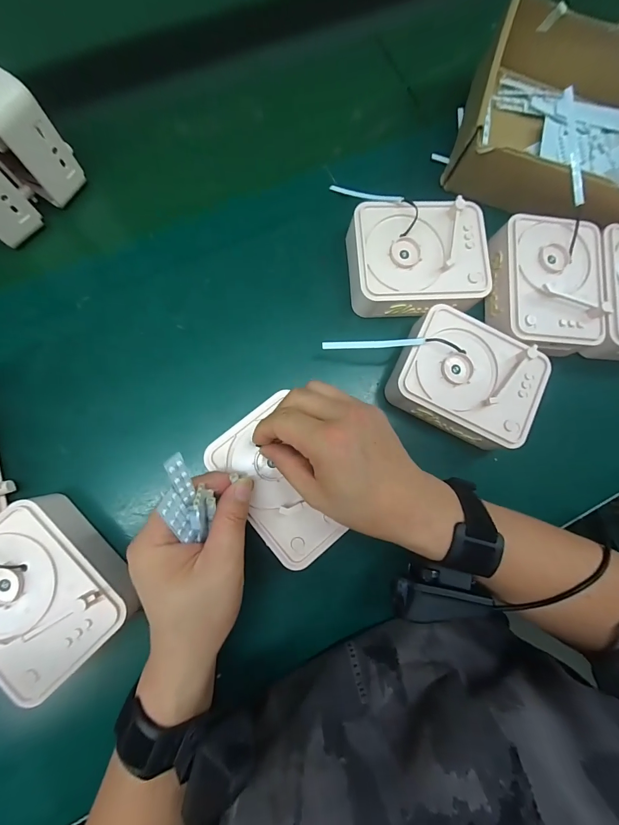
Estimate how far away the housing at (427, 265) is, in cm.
32.8
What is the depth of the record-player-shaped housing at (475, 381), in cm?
32.7
